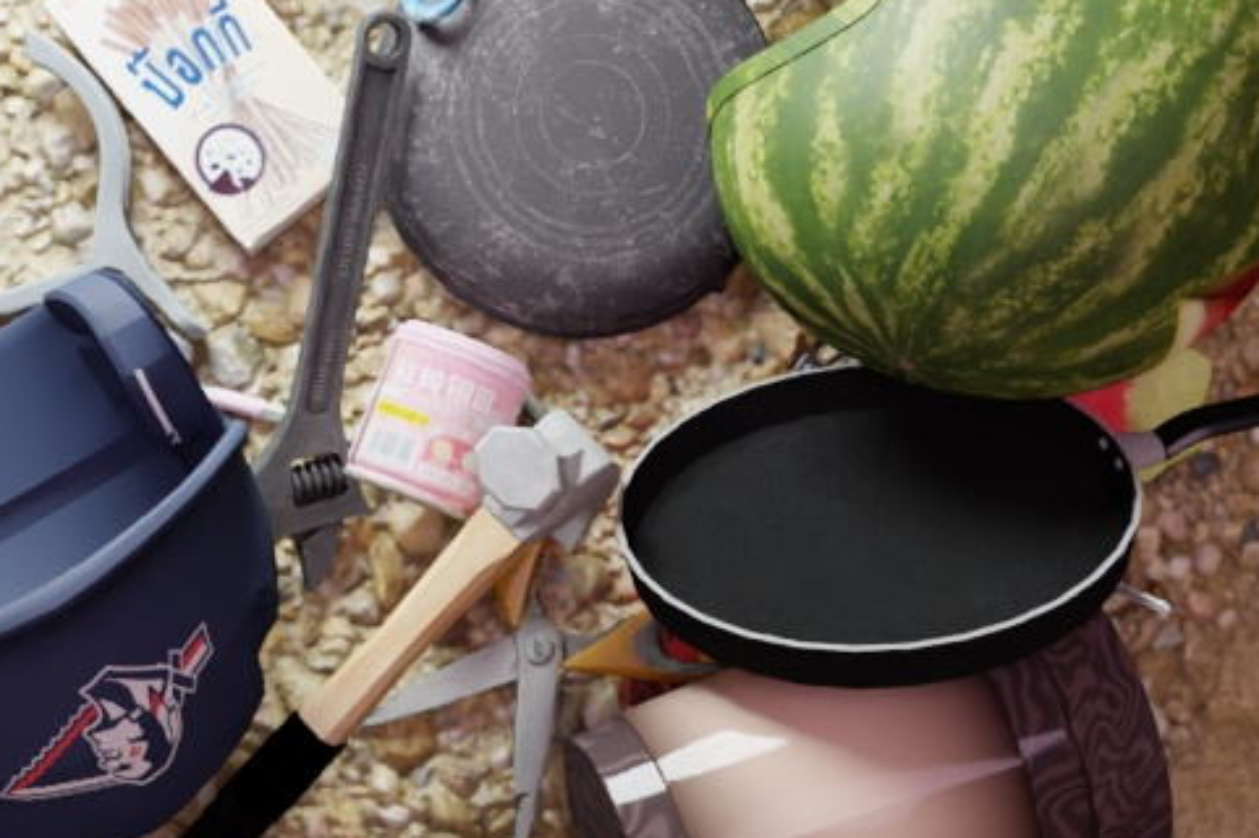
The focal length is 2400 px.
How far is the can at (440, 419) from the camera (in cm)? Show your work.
Edge pixels: (466, 335), (404, 498)
True size: about 7.9 cm
Apparent size = sqrt((466 - 404)^2 + (498 - 335)^2) = 174 px
Distance from the camera = focal length * true size / apparent size = 2400 * 7.9 / 174 = 109.0 cm
